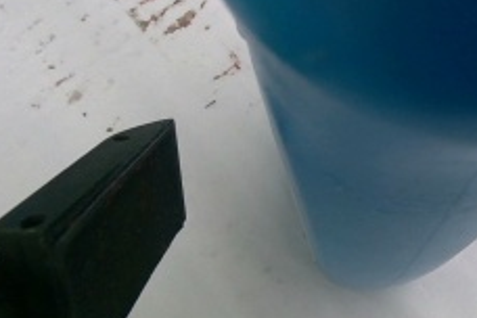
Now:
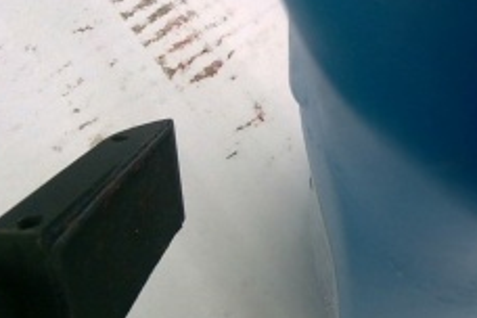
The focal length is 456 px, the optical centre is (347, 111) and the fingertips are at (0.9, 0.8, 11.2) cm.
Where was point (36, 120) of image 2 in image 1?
[11, 78]
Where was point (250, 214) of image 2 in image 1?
[231, 160]
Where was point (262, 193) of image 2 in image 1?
[242, 139]
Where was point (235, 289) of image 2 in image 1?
[220, 230]
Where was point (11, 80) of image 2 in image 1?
out of view
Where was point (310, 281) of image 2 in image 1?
[292, 219]
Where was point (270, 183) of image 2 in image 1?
[250, 129]
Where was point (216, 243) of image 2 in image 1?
[200, 189]
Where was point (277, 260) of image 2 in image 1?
[259, 201]
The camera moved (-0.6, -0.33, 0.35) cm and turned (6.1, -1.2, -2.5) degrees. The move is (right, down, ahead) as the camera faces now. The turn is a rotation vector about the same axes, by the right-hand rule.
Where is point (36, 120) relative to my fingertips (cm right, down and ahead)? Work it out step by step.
In image 1: (11, 78)
Lens distortion: small
Corrected for the turn = (11, 78) rotated by (-6.1, 1.2, 2.5) degrees = (27, 113)
Shift in x = 27 - 36 = -9 px, too small to triangulate
Depth by eye ~ 19.2 cm
Right of the camera = (x - centre x) * depth / focal length = (36 - 347) * 19.2 / 456 = -13.1 cm
Down from the camera = (y - centre y) * depth / focal length = (120 - 111) * 19.2 / 456 = 0.4 cm
From the fingertips = (right, down, depth) - fingertips = (-13.1, 0.4, 19.2) - (0.9, 0.8, 11.2) = (-14.0, -0.4, 8.0) cm
If I closed now, would that point be between the fingertips? no
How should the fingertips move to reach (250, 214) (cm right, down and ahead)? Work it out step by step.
In image 1: (231, 160)
Lens distortion: small
Corrected for the turn = (231, 160) rotated by (-6.1, 1.2, 2.5) degrees = (236, 204)
Shift in x = 236 - 250 = -14 px
Pixels from centre = 236 - 347 = -111 px
Depth = (focal length * move right - pixels from centre * move ahead) / shift = (456 * (-0.6) - (-111) * 0.35) / (-14) = (-273.6 - (-38.85)) / (-14) = -234.75 / (-14) = 16.8 cm
Right of the camera = (x - centre x) * depth / focal length = (250 - 347) * 16.8 / 456 = -3.6 cm
Down from the camera = (y - centre y) * depth / focal length = (214 - 111) * 16.8 / 456 = 3.8 cm
From the fingertips = (right, down, depth) - fingertips = (-3.6, 3.8, 16.8) - (0.9, 0.8, 11.2) = (-4.5, 3.0, 5.6) cm
If I closed now, would that point be between the fingertips? no
